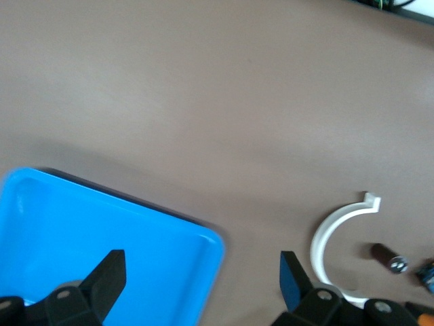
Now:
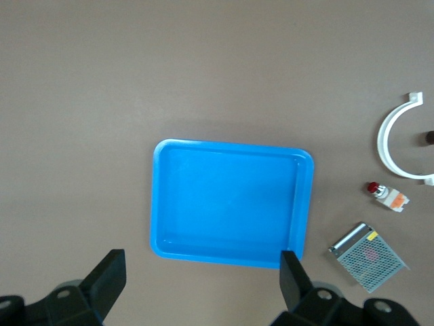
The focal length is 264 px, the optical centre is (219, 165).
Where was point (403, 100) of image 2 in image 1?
[358, 198]
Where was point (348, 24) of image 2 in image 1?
[316, 83]
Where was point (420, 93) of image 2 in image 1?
[379, 198]
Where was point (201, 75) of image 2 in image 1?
[102, 90]
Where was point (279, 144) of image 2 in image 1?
[188, 211]
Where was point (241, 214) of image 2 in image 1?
hidden
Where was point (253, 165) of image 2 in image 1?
[147, 230]
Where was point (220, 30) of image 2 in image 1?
[145, 37]
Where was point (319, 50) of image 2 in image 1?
[271, 105]
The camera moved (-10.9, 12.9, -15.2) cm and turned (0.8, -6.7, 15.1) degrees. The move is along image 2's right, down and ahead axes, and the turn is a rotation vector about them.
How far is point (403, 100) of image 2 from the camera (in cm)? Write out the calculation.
Same point in image 1: (358, 198)
Lens distortion: small
Corrected for the turn = (358, 198) rotated by (-0.8, 6.7, -15.1) degrees = (405, 160)
Shift in y = 160 - 100 = 60 px
Pixels from centre = 160 - 165 = -5 px
Depth = (focal length · move down - pixels from centre · move ahead) / shift = (264 · 12.9 - (-5) · (-15.2)) / 60 = (3405.6 - 76) / 60 = 3329.6 / 60 = 55.5 cm
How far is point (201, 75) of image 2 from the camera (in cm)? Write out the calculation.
Same point in image 1: (102, 90)
Lens distortion: small
Corrected for the turn = (102, 90) rotated by (-0.8, 6.7, -15.1) degrees = (123, 125)
Shift in x = 123 - 201 = -78 px
Pixels from centre = 123 - 219 = -96 px
Depth = (focal length · move right - pixels from centre · move ahead) / shift = (264 · (-10.9) - (-96) · (-15.2)) / (-78) = (-2877.6 - 1459.2) / (-78) = -4336.8 / (-78) = 55.6 cm
